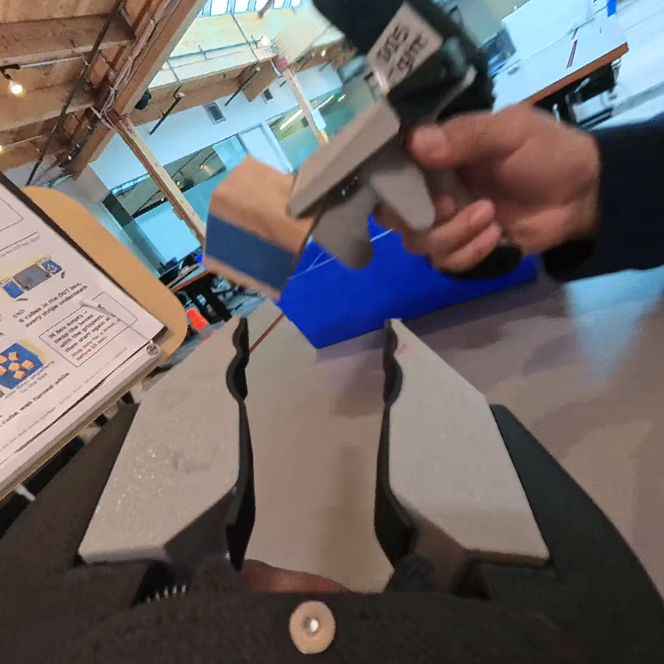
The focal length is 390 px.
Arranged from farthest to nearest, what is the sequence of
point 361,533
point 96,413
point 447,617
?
point 96,413 → point 361,533 → point 447,617

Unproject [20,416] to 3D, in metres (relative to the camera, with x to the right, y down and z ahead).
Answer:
(-0.281, 0.077, 0.334)

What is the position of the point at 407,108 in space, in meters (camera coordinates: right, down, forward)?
(0.032, -0.096, 0.177)

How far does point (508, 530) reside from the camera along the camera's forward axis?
0.064 m

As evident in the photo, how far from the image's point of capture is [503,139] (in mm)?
209

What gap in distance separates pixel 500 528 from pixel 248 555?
0.250m

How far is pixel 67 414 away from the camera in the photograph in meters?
0.345

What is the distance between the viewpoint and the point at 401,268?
39.6cm

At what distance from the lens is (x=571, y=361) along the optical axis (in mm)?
261

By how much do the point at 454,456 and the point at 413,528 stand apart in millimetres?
18

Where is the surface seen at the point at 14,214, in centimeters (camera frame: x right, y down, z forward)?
(-33.3, -12.1, 40.3)

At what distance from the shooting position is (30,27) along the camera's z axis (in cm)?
388.6

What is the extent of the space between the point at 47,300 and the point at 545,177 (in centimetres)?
44.2

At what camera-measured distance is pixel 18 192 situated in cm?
41.6

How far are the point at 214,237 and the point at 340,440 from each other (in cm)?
21.1

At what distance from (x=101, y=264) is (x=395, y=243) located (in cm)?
32.7

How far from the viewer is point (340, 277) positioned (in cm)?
42.2

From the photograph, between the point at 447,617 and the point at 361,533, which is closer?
the point at 447,617

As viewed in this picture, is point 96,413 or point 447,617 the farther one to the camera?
point 96,413

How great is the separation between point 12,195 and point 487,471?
1.732 feet

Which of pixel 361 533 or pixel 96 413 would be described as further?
pixel 96 413

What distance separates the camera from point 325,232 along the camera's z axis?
22.8 cm

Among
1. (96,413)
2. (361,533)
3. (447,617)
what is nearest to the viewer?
(447,617)
